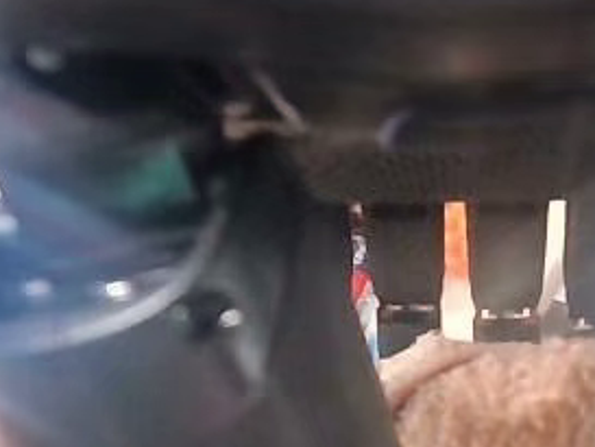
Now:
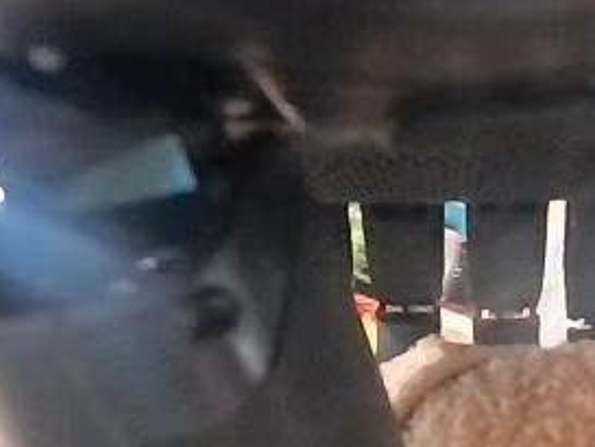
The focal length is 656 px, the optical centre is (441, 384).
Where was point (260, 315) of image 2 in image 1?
on the gripper
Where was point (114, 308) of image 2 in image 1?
moved
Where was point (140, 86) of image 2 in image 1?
on the gripper
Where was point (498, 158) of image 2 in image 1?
on the gripper
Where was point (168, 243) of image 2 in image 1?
on the gripper
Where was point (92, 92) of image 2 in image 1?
on the gripper
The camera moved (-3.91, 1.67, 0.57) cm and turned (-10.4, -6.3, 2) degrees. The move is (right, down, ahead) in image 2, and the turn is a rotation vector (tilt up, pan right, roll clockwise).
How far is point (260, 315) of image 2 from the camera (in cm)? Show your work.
Same point in image 1: it moves with the camera, so can't triangulate
Depth ≈ 5.2 cm
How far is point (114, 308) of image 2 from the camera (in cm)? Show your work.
Same point in image 1: it moved, so can't triangulate
Depth ≈ 4.8 cm
